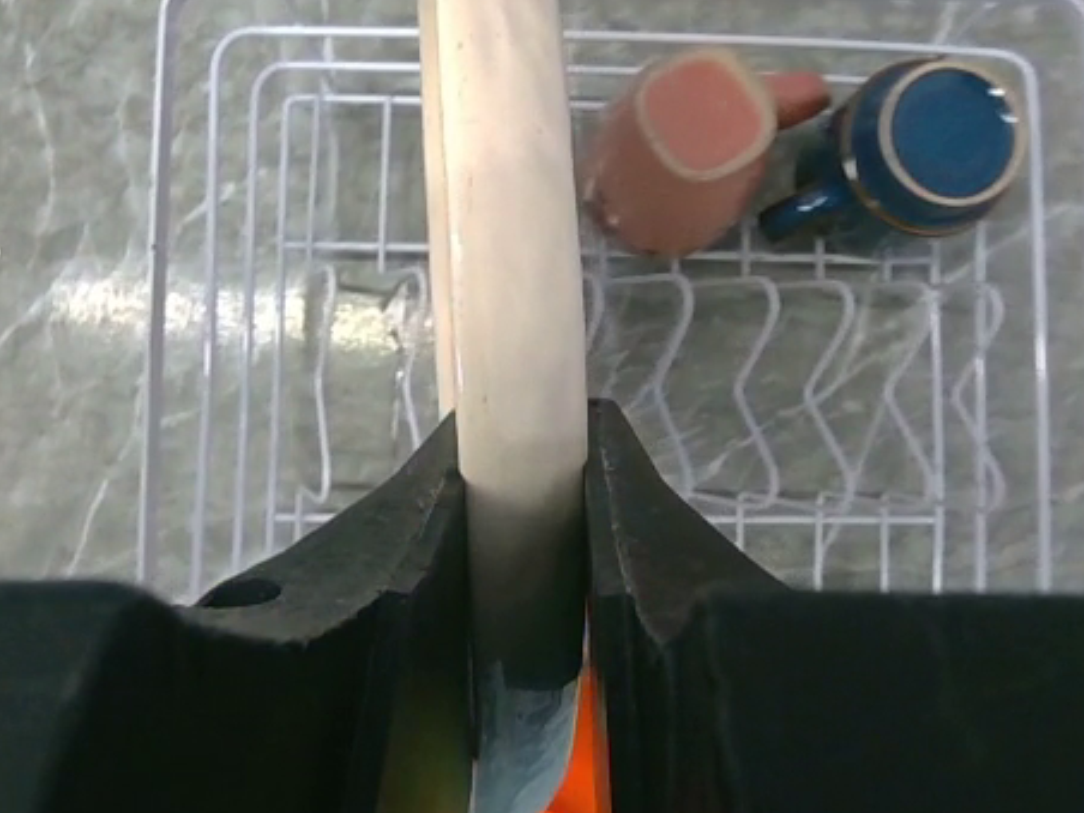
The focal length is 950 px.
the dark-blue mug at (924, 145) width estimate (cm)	7.8
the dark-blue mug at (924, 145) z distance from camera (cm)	31.5
